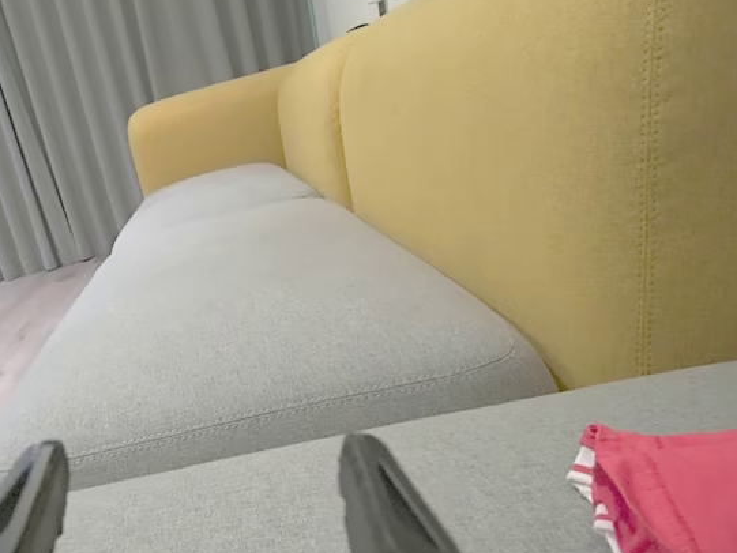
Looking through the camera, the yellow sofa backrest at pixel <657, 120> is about 54.8 centimeters away.
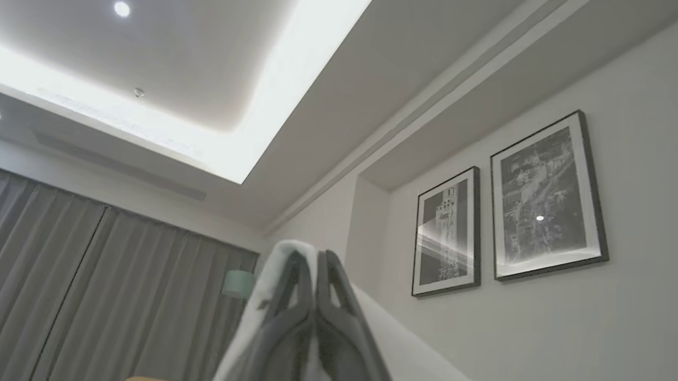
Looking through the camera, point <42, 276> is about 282.6 centimeters away.
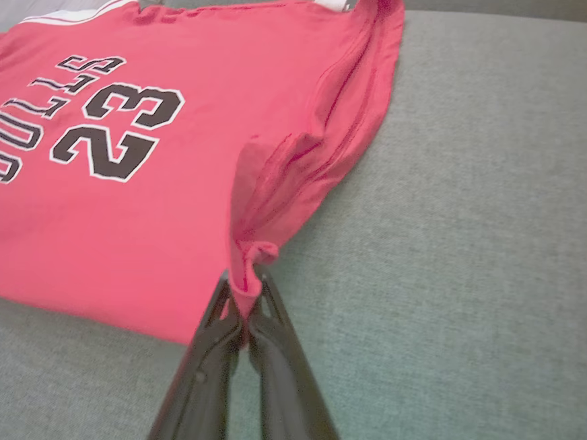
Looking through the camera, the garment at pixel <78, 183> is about 20.0 centimeters away.
